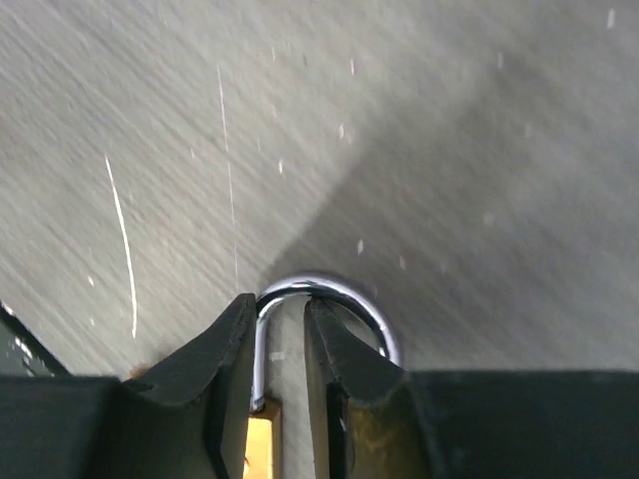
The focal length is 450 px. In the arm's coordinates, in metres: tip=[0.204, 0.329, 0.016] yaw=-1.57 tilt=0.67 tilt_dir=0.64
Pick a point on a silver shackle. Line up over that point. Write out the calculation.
Silver shackle: at (312, 284)
Spot straight below the gripper: (282, 300)
Offset right in the picture ≈ 0.011 m
Offset up in the picture ≈ 0.008 m
Picture right, in the arm's axes = (cos(yaw), sin(yaw)) = (cos(-1.57), sin(-1.57)) = (0.001, -1.000)
Picture up, in the arm's axes = (-sin(yaw), cos(yaw)) = (1.000, 0.001)
Move = offset right × picture right + offset up × picture up = 0.011 × (0.001, -1.000) + 0.008 × (1.000, 0.001) = (0.008, -0.011) m
Goal = tip + move = (0.204, 0.329) + (0.008, -0.011) = (0.212, 0.318) m
Distance to move = √(0.008² + (-0.011)²) = 0.014 m
Lined up before moving (within 0.02 m)? 0.014 < 0.02, so yes
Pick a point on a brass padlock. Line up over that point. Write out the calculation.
Brass padlock: at (264, 423)
Spot straight below the gripper: (282, 300)
Offset right in the picture ≈ -0.005 m
Offset up in the picture ≈ -0.049 m
Picture right, in the arm's axes = (cos(yaw), sin(yaw)) = (cos(-1.57), sin(-1.57)) = (0.001, -1.000)
Picture up, in the arm's axes = (-sin(yaw), cos(yaw)) = (1.000, 0.001)
Move = offset right × picture right + offset up × picture up = -0.005 × (0.001, -1.000) + (-0.049) × (1.000, 0.001) = (-0.049, 0.005) m
Goal = tip + move = (0.204, 0.329) + (-0.049, 0.005) = (0.155, 0.334) m
Distance to move = √((-0.049)² + 0.005²) = 0.049 m
Lined up before moving (within 0.02 m)? 0.049 ≥ 0.02, so no
